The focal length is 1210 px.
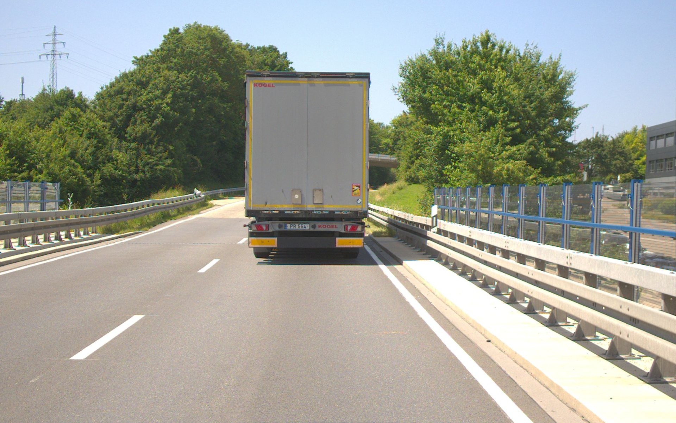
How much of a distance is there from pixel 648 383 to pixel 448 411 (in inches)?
68.4

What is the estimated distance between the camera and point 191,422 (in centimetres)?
794

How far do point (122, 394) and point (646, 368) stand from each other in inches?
166

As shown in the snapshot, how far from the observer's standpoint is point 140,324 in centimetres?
1381

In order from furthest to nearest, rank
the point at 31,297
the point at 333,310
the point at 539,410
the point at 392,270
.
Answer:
the point at 392,270 > the point at 31,297 > the point at 333,310 > the point at 539,410

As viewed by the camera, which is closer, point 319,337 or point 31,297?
point 319,337

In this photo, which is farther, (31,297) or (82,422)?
(31,297)

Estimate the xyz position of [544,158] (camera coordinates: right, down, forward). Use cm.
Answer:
(941, -219, 5431)

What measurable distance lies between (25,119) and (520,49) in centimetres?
3728

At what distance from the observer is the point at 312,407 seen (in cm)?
848

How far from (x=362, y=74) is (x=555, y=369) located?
49.1 ft

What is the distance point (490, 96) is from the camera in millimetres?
54645

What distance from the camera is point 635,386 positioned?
896 centimetres

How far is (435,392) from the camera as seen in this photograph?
362 inches

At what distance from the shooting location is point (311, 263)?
25083 millimetres

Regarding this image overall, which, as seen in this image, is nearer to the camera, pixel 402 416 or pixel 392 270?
pixel 402 416

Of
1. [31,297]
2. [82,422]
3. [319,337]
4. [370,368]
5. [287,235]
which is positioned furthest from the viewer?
[287,235]

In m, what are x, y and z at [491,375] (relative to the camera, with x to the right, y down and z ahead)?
(1.29, 1.38, 9.98)

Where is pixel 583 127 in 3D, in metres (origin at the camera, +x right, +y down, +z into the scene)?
(11.60, -3.72, 56.42)

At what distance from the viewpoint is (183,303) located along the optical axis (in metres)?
16.3

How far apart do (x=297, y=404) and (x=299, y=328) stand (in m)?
4.84

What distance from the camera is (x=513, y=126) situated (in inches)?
2116

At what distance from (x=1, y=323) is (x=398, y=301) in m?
5.57
